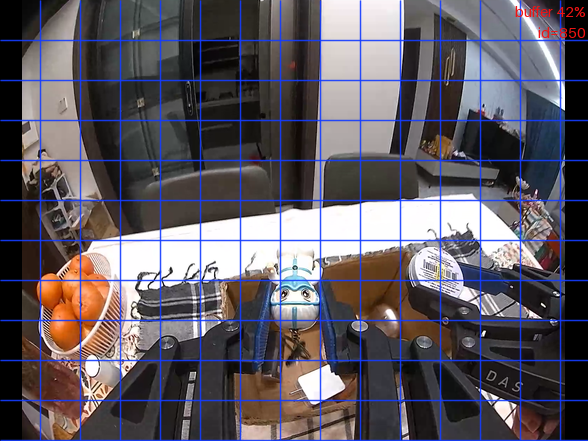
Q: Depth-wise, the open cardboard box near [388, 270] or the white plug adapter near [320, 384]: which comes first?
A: The white plug adapter.
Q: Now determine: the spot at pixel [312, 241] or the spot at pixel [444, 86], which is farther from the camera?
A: The spot at pixel [444, 86].
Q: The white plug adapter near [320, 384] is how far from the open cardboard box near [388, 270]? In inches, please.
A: Approximately 7.0 in.
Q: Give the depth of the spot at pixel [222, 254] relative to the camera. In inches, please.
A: Approximately 17.5 in.
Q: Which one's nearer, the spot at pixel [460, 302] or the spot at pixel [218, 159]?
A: The spot at pixel [460, 302].
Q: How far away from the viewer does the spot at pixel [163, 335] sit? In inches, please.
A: Approximately 11.3 in.
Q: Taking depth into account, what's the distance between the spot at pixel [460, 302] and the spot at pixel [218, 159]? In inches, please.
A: Approximately 117.1 in.
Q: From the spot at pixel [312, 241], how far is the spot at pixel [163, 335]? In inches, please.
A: Approximately 14.3 in.
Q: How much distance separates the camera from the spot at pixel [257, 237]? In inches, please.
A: Approximately 19.4 in.
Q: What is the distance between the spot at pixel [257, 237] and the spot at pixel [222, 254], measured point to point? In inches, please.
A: Approximately 3.5 in.
